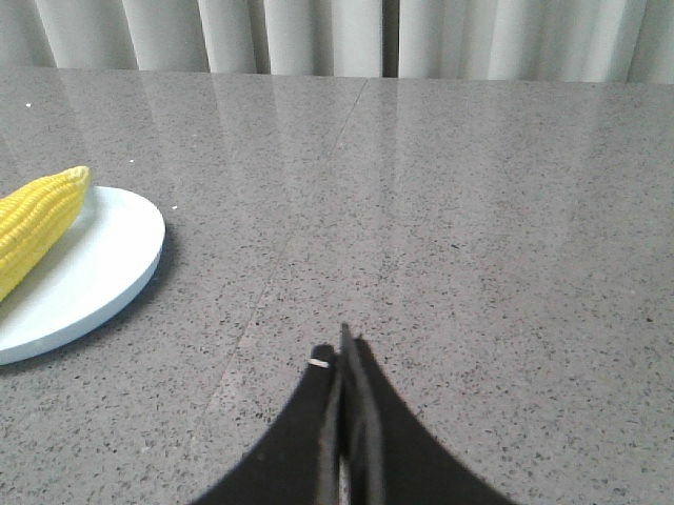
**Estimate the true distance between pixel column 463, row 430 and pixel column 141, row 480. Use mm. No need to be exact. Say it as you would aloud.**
one hundred fifty-five millimetres

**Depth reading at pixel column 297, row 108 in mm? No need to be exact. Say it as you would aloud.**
five hundred ninety-nine millimetres

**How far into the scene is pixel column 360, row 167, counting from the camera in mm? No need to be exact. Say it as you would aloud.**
four hundred seventy-eight millimetres

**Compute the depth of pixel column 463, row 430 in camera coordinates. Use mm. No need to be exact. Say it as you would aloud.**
two hundred fifty-six millimetres

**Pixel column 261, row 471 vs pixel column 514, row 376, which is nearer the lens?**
pixel column 261, row 471

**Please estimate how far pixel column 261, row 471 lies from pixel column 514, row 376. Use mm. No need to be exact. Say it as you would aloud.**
two hundred forty-one millimetres

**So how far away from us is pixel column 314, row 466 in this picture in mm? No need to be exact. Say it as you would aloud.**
sixty-nine millimetres

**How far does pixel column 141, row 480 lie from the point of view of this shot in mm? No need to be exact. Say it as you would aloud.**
two hundred forty-three millimetres

